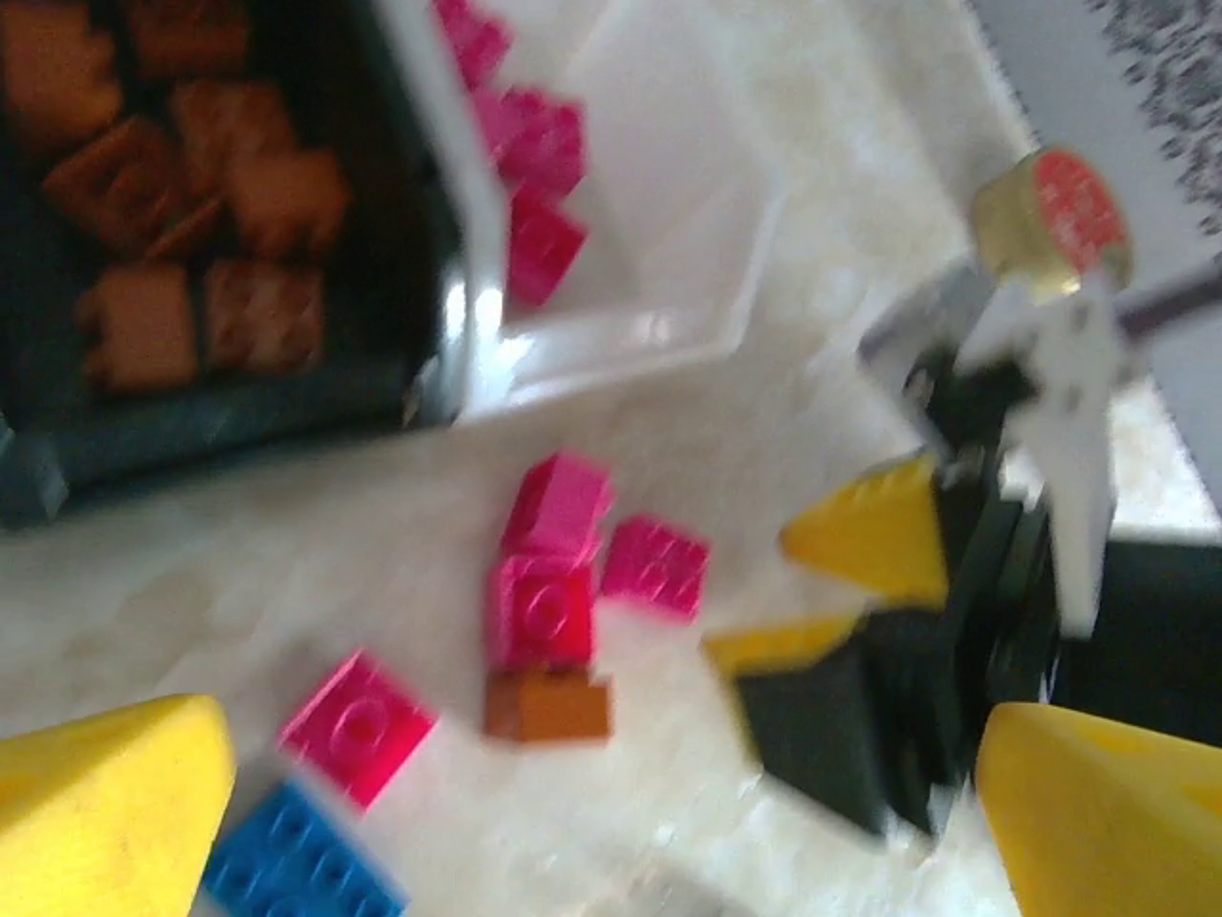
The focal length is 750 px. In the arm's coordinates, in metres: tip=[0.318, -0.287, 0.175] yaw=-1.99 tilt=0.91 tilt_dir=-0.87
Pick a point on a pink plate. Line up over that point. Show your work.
Pink plate: at (358, 723)
Where the gripper would land: (358, 730)
Error right in the picture ≈ 0.000 m
Error up in the picture ≈ 0.002 m
Picture right, in the arm's axes = (cos(yaw), sin(yaw)) = (cos(-1.99), sin(-1.99)) = (-0.407, -0.913)
Picture up, in the arm's axes = (-sin(yaw), cos(yaw)) = (0.913, -0.407)
Move = error right × picture right + error up × picture up = 0.000 × (-0.407, -0.913) + 0.002 × (0.913, -0.407) = (0.002, -0.001) m
Target = tip + move = (0.318, -0.287) + (0.002, -0.001) = (0.320, -0.288) m
Distance to move = √(0.002² + (-0.001)²) = 0.002 m
Lined up to begin with (within 0.02 m)? 0.002 < 0.02, so yes
